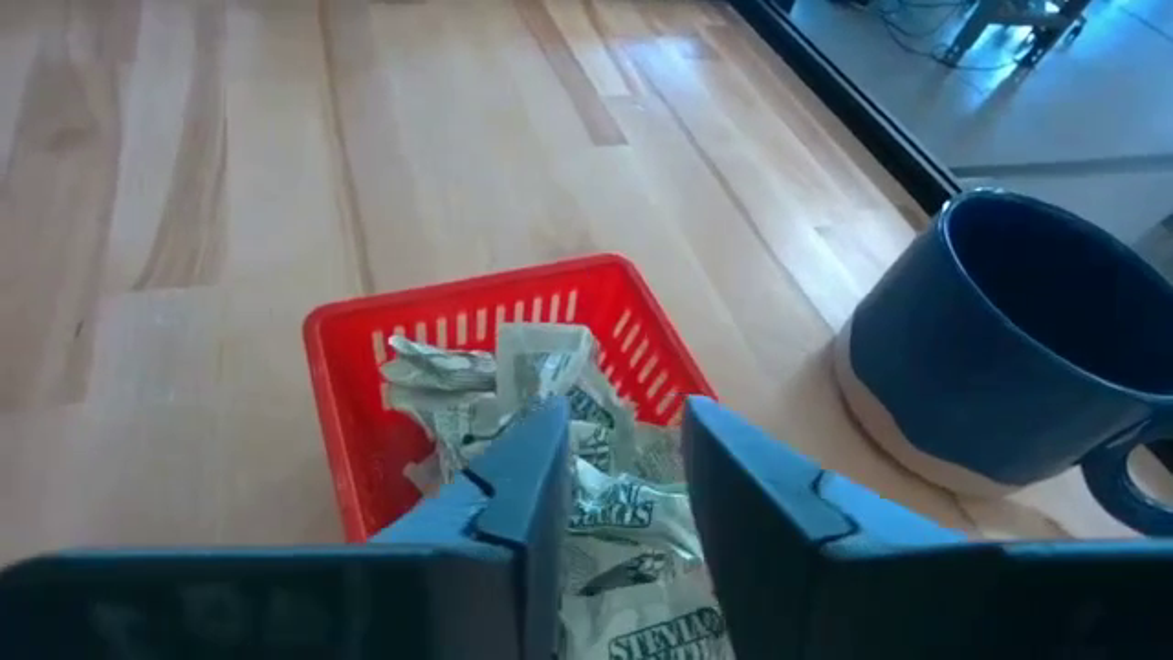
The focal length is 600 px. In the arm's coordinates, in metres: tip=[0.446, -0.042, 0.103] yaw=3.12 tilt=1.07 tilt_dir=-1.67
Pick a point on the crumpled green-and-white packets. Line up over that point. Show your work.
Crumpled green-and-white packets: at (459, 367)
Spot straight below the gripper: (592, 540)
Error right in the picture ≈ -0.041 m
Error up in the picture ≈ 0.055 m
Picture right, in the arm's axes = (cos(yaw), sin(yaw)) = (cos(3.12), sin(3.12)) = (-1.000, 0.022)
Picture up, in the arm's axes = (-sin(yaw), cos(yaw)) = (-0.022, -1.000)
Move = error right · picture right + error up · picture up = -0.041 · (-1.000, 0.022) + 0.055 · (-0.022, -1.000) = (0.040, -0.056) m
New position = tip + move = (0.446, -0.042) + (0.040, -0.056) = (0.486, -0.098) m
Length of the move = √(0.040² + (-0.056)²) = 0.069 m
Lined up before the move (within 0.02 m)? 0.069 ≥ 0.02, so no
